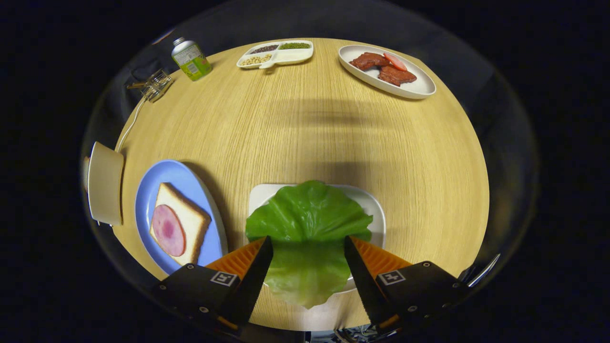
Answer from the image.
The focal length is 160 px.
[INFO] range the round pale wooden table at pixel (x=333, y=143) to the surface at (x=398, y=245) (m): 0.162
[INFO] farther from camera (the white square tray at pixel (x=376, y=209) vs the round pale wooden table at pixel (x=333, y=143)): round pale wooden table
[INFO] camera depth of the surface at (x=260, y=118) (m): 0.193
[INFO] camera depth of the surface at (x=208, y=254) (m): 0.141
[INFO] front-most of the surface at (x=317, y=91), the surface at (x=417, y=174): surface at (x=417, y=174)
[INFO] farther object (the surface at (x=218, y=186) | the surface at (x=398, y=245)): surface at (x=218, y=186)
[INFO] Euclidean the surface at (x=260, y=118)–the white square tray at pixel (x=376, y=209) (m): 0.194
[INFO] Euclidean distance the surface at (x=417, y=174) to the surface at (x=208, y=254) (m): 0.289
